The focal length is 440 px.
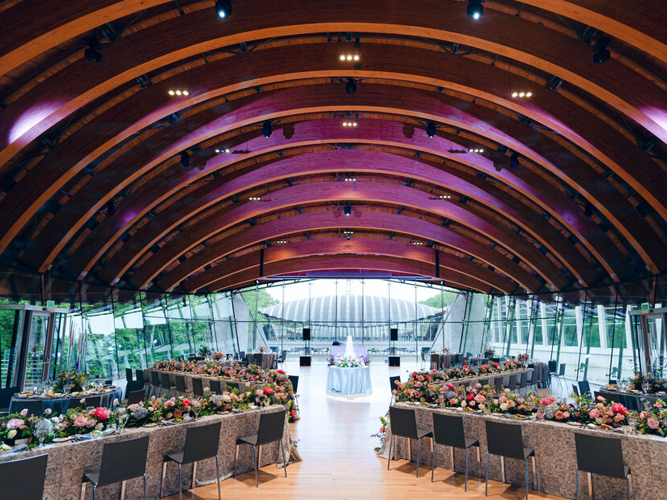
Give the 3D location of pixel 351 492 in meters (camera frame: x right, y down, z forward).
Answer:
(0.25, 3.34, 5.90)

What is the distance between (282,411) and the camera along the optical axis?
696 cm

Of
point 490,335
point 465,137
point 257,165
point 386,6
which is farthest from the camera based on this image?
point 490,335

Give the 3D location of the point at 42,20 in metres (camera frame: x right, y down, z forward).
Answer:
(-3.79, -2.98, 6.21)

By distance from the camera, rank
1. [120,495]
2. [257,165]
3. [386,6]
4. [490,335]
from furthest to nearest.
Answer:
[490,335] → [257,165] → [386,6] → [120,495]

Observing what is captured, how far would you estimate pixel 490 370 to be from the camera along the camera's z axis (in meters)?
13.1

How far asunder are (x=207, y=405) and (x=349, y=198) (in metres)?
9.65

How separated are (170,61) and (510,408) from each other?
7.63 m

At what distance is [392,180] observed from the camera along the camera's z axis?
15.3 m

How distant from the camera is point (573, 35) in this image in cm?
703

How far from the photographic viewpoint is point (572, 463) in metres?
5.53

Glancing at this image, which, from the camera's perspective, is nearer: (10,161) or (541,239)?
(10,161)

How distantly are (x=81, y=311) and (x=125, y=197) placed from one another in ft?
14.4

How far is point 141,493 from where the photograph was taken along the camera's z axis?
18.3ft

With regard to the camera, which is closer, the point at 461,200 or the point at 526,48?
the point at 526,48

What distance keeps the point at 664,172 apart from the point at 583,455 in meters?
7.34

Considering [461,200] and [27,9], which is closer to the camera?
[27,9]

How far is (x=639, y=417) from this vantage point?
17.6 ft

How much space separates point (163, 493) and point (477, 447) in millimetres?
4513

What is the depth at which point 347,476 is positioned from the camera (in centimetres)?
658

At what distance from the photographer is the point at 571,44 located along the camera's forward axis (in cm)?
724

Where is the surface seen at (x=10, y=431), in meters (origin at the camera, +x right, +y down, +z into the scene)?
(-3.49, 1.98, 4.87)

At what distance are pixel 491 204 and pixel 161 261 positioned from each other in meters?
12.4
